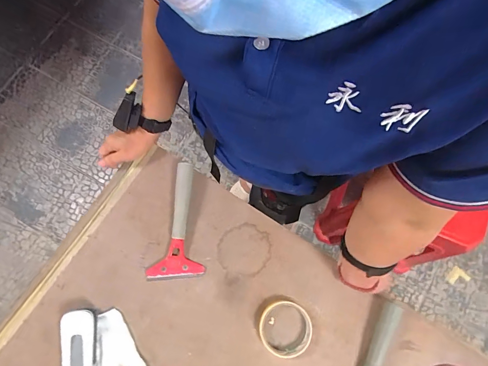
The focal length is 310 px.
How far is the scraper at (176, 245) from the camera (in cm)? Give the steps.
Endpoints: (179, 162), (192, 275)
Actual size ≈ 20.5 cm
Size in the image = sqrt((192 - 179)^2 + (275 - 162)^2) = 114 px
Depth = focal length * actual size / size in the image = 310 * 20.5 / 114 = 55.7 cm
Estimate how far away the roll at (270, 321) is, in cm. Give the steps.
Endpoints: (285, 298), (285, 358)
Actual size ≈ 9.9 cm
Size in the image = 358 - 298 = 60 px
Depth = focal length * actual size / size in the image = 310 * 9.9 / 60 = 51.1 cm
